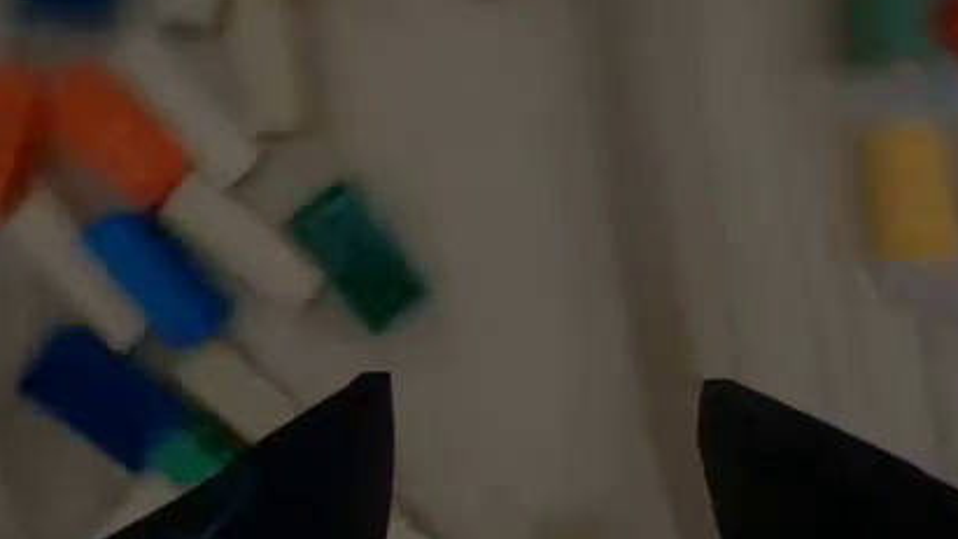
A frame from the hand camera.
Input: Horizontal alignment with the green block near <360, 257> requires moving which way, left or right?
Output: left
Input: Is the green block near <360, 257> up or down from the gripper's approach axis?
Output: It's down in the gripper's frame.
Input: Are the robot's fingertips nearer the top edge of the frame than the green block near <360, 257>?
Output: No.
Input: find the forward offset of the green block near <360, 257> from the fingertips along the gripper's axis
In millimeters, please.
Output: Around 219 mm forward.
